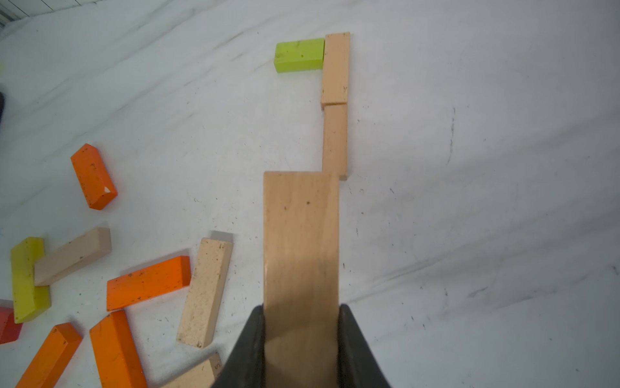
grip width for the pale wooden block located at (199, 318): 32 mm
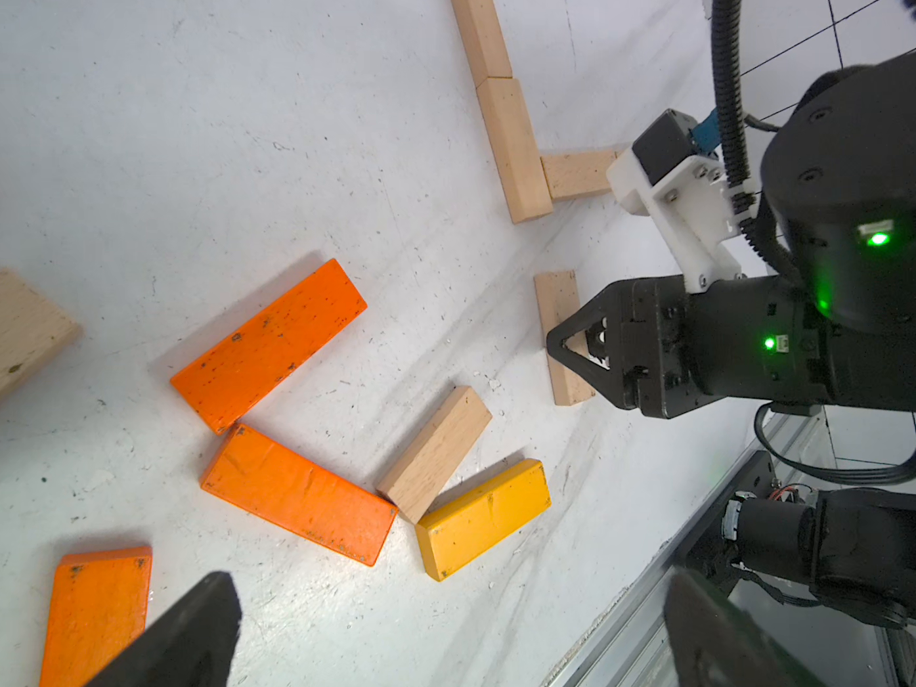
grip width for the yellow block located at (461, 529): 34 mm
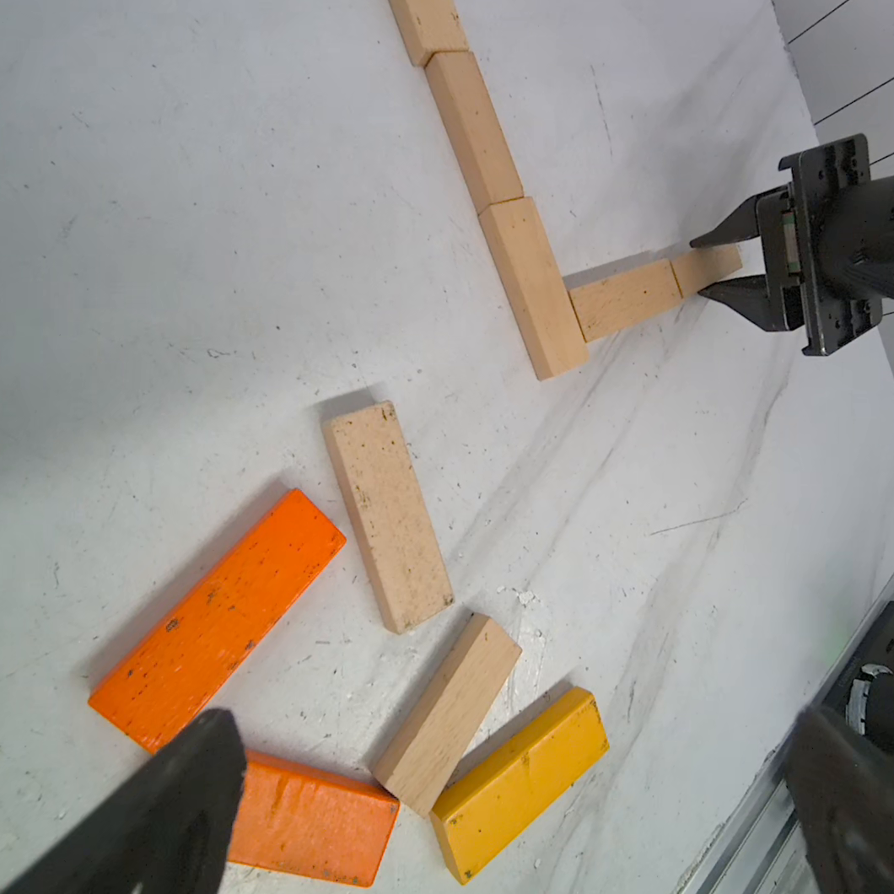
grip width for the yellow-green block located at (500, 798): 35 mm
